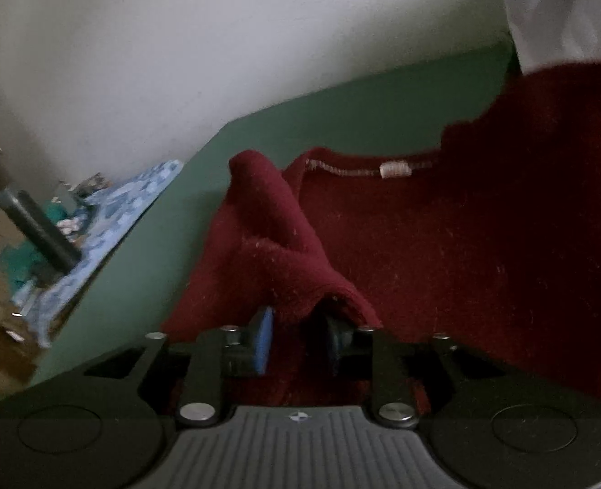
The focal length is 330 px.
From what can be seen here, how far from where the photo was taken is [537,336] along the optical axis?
12.4 cm

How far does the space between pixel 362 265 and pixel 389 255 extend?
18mm

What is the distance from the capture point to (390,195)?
0.800 ft

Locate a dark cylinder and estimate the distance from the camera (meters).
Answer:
(40, 230), 0.468 meters

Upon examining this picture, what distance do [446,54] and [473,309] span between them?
41.3 centimetres

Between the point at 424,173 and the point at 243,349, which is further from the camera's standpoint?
the point at 424,173

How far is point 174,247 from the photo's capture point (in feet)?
1.182

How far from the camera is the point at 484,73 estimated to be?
32.3 centimetres

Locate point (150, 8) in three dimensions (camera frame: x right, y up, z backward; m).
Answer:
(-0.288, 0.445, -0.474)

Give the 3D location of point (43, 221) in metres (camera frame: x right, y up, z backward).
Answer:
(-0.470, 0.036, -0.479)

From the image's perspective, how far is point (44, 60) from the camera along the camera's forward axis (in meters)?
0.642

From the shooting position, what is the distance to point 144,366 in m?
0.070

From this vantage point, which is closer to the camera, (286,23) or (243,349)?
(243,349)

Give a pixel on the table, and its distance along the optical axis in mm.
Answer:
[345,116], 396 mm

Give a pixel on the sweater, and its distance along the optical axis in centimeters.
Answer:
[482, 253], 17.0 centimeters

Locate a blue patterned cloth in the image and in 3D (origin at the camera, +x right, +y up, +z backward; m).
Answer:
[118,216], at (-0.369, 0.053, -0.605)

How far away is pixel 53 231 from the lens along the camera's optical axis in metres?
0.496

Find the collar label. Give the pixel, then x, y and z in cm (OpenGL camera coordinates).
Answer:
(393, 170), at (7.6, 6.0, -26.1)

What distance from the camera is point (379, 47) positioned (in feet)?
1.413

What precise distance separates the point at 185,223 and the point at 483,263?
331 millimetres

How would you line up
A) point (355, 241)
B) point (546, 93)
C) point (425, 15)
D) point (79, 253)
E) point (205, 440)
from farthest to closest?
point (79, 253), point (425, 15), point (355, 241), point (546, 93), point (205, 440)

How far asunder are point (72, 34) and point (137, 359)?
0.885m
